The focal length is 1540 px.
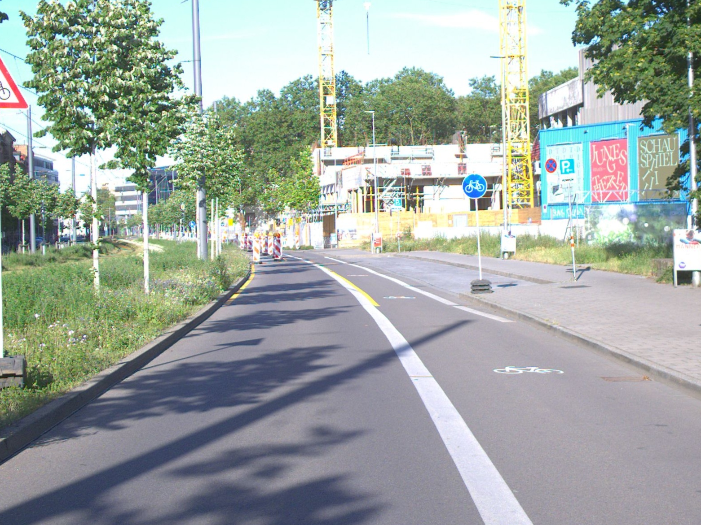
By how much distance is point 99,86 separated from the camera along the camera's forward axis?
24336mm

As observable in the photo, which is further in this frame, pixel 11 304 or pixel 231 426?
pixel 11 304

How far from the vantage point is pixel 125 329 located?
21127 mm

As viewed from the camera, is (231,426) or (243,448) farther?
(231,426)

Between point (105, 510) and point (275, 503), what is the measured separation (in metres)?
0.95

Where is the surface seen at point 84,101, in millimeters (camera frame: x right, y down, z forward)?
(-4172, -2524, 24169)

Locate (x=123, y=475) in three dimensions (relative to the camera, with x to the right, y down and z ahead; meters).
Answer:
(-1.42, 1.33, 9.63)

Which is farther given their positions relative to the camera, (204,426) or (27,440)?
(204,426)

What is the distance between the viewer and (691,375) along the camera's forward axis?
15.6m

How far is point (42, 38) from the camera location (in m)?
24.4

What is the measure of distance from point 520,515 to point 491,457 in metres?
2.12

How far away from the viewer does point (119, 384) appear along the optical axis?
14852 mm

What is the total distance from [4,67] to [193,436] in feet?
12.7

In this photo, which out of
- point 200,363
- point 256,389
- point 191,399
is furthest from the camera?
point 200,363

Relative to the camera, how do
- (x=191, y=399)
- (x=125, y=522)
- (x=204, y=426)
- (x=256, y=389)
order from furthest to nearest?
(x=256, y=389) > (x=191, y=399) > (x=204, y=426) > (x=125, y=522)

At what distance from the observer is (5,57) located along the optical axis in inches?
521

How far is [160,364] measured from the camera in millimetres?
17522

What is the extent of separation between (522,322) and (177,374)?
1077cm

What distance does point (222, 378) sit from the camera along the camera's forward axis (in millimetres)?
15880

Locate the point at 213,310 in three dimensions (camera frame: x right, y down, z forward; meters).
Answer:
(-2.42, 0.85, 27.24)

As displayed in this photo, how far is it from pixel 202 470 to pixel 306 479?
0.79 m

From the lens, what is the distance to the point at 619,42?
37.4 meters

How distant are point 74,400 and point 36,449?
2120 mm
